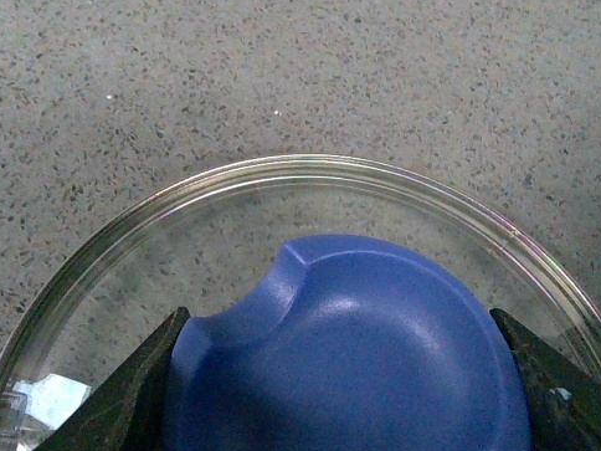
<question>Compute the depth of the spot at pixel (409, 24) in camera coordinates. No need to be exact. Spell it out.</question>
<answer>two hundred thirty-one millimetres</answer>
<question>More than 40 millimetres between the camera and the spot at pixel (509, 411)?</question>
<answer>yes</answer>
<question>need distance the spot at pixel (469, 131) to the spot at pixel (292, 316)
No need to be exact. Spell it out.</question>
<answer>one hundred forty-three millimetres</answer>
<question>Tell me the distance between the spot at pixel (493, 292) and the spot at pixel (509, 411). No need to be exact. Spell it out.</question>
<answer>eighty-eight millimetres</answer>
